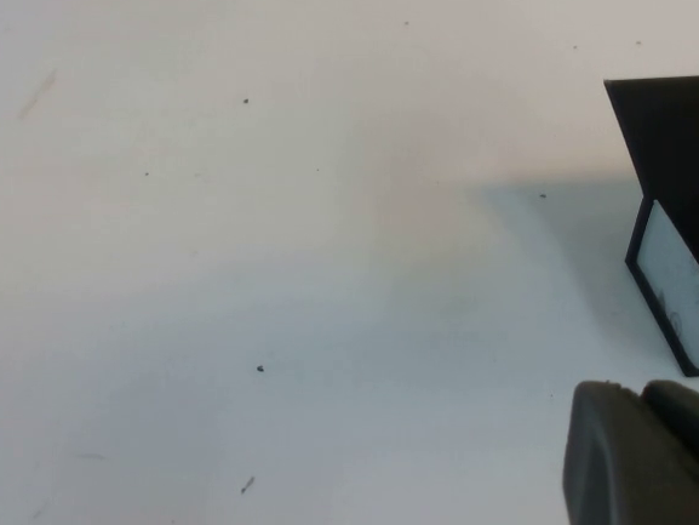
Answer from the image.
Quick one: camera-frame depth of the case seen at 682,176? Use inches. 11.4
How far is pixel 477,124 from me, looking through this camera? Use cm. 41.5
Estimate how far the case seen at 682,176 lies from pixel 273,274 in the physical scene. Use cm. 17.1
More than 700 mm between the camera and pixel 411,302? no
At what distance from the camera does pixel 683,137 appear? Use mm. 300
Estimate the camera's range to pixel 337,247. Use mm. 336
